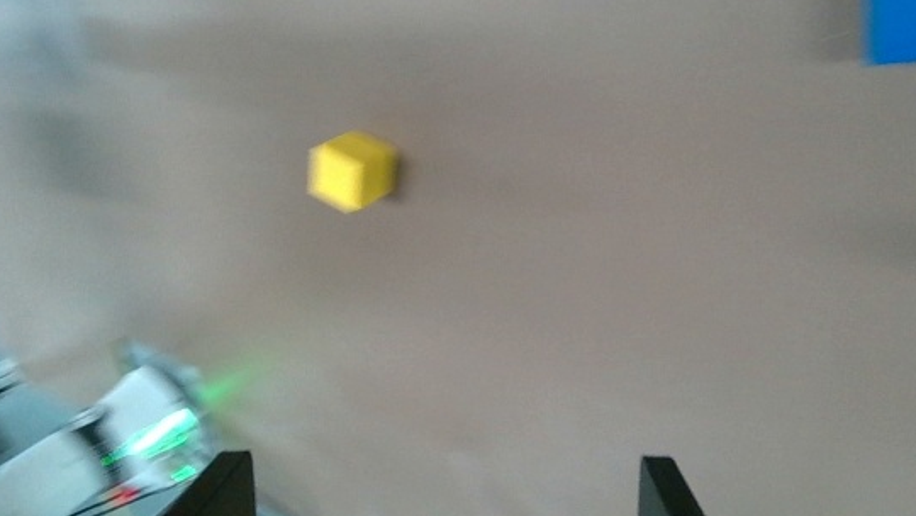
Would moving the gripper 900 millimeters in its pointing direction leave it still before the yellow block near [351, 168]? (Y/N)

N.

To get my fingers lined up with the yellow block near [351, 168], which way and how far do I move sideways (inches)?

Estimate: 4.4 inches to the left.

